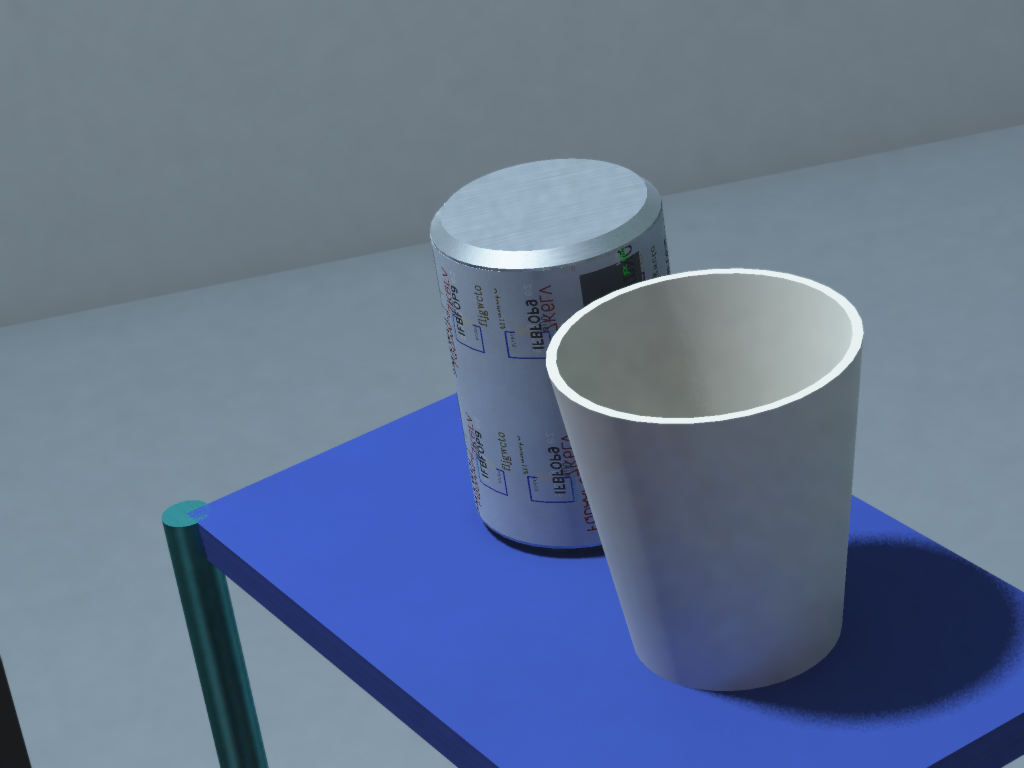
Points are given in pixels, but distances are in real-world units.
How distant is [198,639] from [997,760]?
0.306 m

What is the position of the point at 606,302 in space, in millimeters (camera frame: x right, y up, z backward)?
(28, 24, -805)

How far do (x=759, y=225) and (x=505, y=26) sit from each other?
21.21 inches

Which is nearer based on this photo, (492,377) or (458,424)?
(492,377)

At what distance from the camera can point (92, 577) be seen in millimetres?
3811

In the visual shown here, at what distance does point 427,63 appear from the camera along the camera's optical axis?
14.643 ft

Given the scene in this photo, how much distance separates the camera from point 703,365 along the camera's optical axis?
822 mm

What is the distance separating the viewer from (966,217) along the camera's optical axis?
441.9cm

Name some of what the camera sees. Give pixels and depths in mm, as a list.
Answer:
- can (510, 312): 828 mm

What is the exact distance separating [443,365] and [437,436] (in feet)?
10.727

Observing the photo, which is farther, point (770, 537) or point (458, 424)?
point (458, 424)

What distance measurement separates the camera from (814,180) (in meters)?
4.620

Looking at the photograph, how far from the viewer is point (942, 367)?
400.0 centimetres

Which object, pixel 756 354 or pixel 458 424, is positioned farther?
pixel 458 424

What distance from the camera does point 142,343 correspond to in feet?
14.532

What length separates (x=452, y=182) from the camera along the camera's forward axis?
4.570 meters

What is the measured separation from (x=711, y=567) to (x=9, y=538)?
3.273m

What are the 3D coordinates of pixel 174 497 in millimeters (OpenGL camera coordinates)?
(-500, -168, -3975)
